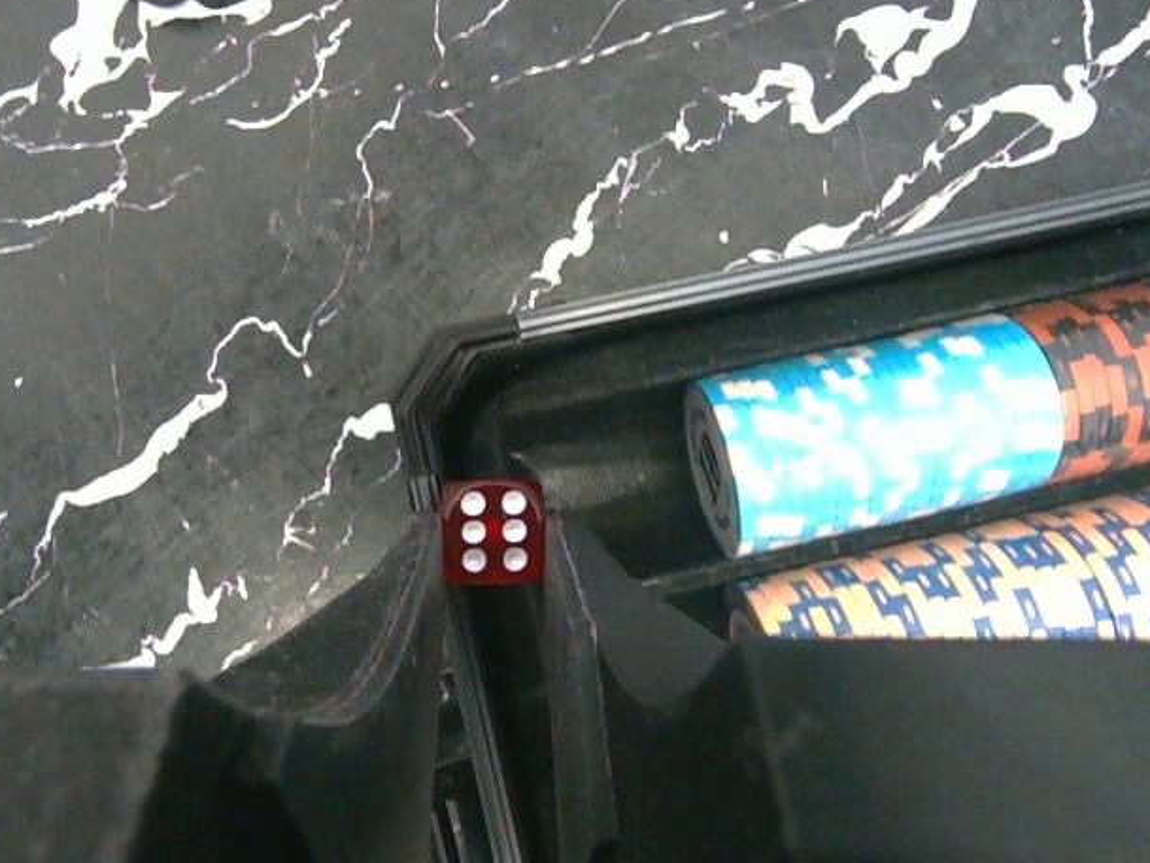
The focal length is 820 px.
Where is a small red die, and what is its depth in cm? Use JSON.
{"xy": [491, 508], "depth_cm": 13.8}
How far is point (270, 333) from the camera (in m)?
0.21
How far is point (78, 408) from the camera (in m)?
0.20
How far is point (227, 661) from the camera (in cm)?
20.3
